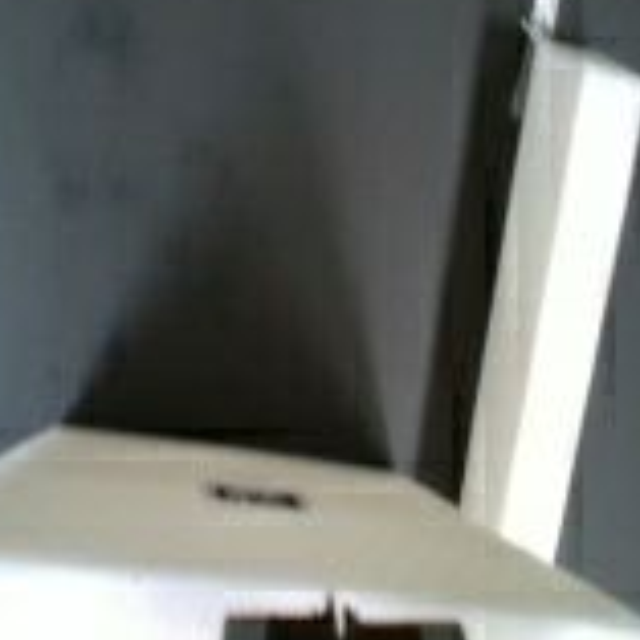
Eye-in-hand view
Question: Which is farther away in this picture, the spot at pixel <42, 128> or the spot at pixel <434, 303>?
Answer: the spot at pixel <434, 303>

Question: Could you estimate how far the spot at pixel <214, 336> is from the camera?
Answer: 22 cm

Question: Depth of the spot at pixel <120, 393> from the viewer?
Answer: 22 cm

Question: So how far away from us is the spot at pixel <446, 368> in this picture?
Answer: 23 cm

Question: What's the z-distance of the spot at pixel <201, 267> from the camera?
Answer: 21 cm

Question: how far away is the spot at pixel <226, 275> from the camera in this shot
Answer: 21 cm

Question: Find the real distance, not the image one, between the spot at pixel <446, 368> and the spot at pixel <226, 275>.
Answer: 8 cm

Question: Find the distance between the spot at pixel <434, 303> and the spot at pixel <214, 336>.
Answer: 8 cm

